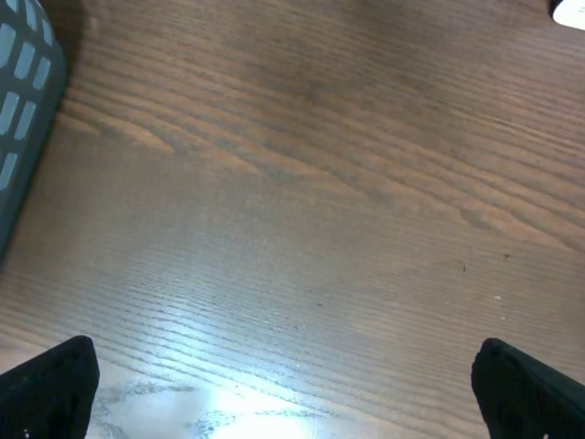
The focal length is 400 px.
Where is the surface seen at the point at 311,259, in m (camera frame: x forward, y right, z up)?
(0.326, 0.015, -0.033)

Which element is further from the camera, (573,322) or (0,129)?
(573,322)

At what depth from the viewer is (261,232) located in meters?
0.32

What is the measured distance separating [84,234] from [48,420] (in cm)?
26.3

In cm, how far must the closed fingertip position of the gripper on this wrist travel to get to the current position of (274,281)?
23.0

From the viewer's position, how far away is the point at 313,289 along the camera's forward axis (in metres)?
0.33

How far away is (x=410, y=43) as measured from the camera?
0.33m

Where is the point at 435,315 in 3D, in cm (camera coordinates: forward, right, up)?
(33.4, 12.0, -8.0)

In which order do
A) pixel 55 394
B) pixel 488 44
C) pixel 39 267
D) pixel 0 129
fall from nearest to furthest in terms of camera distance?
pixel 55 394 → pixel 0 129 → pixel 39 267 → pixel 488 44

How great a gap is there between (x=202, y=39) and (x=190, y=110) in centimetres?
5.8

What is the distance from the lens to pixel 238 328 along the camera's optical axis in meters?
0.32

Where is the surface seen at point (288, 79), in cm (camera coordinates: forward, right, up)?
(32.4, -0.4, 11.4)

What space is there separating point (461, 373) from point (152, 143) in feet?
1.05

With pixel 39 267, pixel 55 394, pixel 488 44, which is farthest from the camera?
pixel 488 44

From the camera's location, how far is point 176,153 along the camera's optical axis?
1.045ft

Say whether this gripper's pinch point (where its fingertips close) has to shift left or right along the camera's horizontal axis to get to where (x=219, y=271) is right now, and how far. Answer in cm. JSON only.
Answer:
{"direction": "left", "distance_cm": 5.6}

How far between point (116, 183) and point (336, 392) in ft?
0.82

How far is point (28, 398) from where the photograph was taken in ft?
0.24

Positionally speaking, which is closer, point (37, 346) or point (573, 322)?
point (37, 346)

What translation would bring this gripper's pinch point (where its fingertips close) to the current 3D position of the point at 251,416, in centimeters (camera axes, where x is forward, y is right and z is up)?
(22.9, -3.1, -12.9)

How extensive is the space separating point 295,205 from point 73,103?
0.646 ft

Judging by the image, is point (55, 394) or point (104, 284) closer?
point (55, 394)

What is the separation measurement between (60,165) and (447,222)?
12.63 inches

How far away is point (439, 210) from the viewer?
33.3 centimetres

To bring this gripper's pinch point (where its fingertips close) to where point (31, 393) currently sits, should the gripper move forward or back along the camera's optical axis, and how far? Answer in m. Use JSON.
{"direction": "back", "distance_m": 0.020}

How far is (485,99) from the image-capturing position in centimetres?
33.4

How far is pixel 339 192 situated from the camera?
32.7 centimetres
